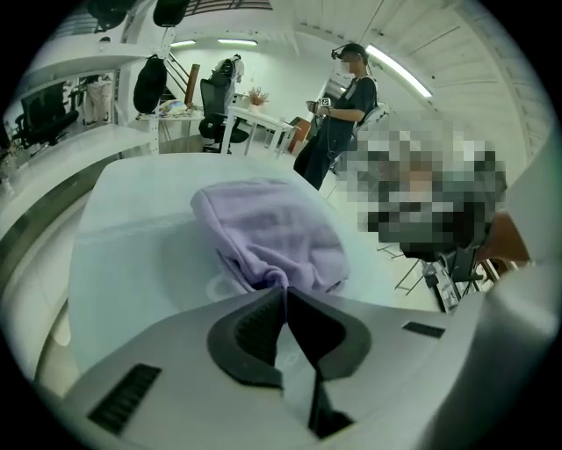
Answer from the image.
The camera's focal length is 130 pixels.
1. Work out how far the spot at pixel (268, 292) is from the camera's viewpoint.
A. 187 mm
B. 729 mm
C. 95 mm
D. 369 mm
C
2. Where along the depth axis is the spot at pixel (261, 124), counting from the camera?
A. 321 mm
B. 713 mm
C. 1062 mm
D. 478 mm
C
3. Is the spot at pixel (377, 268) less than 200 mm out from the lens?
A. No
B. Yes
A
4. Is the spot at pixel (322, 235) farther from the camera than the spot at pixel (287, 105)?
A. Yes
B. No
B
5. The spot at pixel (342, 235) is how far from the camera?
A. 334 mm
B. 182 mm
A
